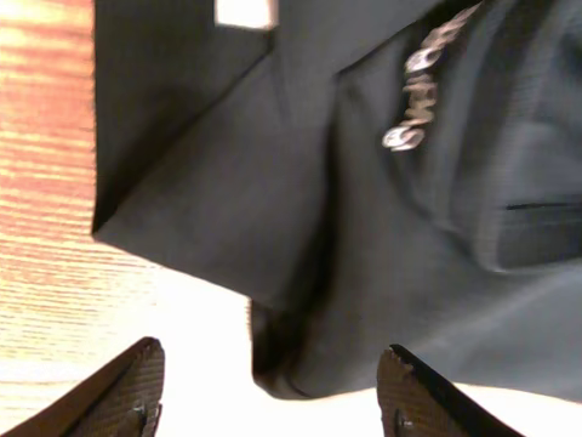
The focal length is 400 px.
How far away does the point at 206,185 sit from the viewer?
0.145 m

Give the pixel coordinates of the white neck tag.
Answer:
(246,12)

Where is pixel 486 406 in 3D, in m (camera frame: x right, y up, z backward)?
(0.105, -0.101, -0.214)

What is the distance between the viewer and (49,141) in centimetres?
13.5

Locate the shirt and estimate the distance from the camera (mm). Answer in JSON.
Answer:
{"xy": [371, 243], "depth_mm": 160}

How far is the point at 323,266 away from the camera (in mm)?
167

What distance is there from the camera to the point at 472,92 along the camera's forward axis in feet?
0.450

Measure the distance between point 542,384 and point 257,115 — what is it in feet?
0.660

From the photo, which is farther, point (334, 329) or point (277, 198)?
point (334, 329)

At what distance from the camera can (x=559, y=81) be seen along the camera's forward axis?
0.456 feet

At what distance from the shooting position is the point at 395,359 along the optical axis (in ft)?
0.276

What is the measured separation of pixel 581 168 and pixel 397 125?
0.077 meters

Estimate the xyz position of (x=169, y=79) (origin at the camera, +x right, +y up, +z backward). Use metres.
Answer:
(-0.041, 0.046, -0.130)

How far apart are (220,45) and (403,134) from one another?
0.231 ft

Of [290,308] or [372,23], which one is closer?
[372,23]

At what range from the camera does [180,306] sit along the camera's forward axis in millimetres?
169

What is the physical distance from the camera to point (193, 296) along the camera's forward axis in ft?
0.549

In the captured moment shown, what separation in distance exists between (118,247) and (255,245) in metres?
0.054

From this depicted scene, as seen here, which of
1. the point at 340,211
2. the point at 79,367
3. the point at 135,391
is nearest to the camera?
the point at 135,391
